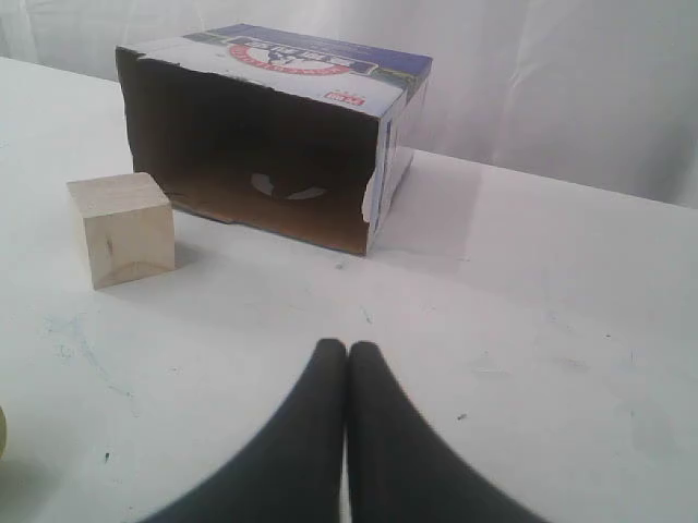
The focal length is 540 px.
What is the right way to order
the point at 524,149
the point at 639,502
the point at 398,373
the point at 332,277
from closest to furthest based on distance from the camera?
the point at 639,502 < the point at 398,373 < the point at 332,277 < the point at 524,149

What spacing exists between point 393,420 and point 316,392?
0.015 metres

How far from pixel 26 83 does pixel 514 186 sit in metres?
0.659

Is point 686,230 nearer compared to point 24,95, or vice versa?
point 686,230

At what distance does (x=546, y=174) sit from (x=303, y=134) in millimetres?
351

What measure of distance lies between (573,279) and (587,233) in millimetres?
100

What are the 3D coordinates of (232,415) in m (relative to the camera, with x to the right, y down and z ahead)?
(-0.068, 0.105, 0.319)

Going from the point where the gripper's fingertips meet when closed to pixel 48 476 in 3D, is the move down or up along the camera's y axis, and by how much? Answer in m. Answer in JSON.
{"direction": "down", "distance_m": 0.089}

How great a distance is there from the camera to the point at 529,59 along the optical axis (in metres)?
0.691

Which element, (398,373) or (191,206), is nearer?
(398,373)

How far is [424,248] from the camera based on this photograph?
50.1cm

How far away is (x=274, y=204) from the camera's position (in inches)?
21.05

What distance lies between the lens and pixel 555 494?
30.1cm

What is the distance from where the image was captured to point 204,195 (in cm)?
53.1

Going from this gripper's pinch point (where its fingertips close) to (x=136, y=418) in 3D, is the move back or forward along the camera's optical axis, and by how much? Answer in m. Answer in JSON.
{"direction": "forward", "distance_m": 0.190}

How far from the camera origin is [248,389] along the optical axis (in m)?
0.337

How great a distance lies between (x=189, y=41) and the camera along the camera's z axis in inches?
20.36

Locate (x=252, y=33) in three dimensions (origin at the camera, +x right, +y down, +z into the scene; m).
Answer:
(-0.104, -0.225, 0.591)

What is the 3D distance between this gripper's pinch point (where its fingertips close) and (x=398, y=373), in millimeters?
253

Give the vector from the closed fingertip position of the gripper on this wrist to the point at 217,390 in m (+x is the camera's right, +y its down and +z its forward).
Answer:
(-0.080, 0.062, 0.213)

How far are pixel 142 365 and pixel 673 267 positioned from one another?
48.6 cm

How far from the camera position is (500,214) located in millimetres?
581

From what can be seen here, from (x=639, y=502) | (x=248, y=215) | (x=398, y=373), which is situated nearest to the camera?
(x=639, y=502)

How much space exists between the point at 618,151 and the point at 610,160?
1.5 cm

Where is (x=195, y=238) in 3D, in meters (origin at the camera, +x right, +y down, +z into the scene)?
(-0.133, -0.001, 0.471)

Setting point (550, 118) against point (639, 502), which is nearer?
point (639, 502)

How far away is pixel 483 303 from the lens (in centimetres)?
44.1
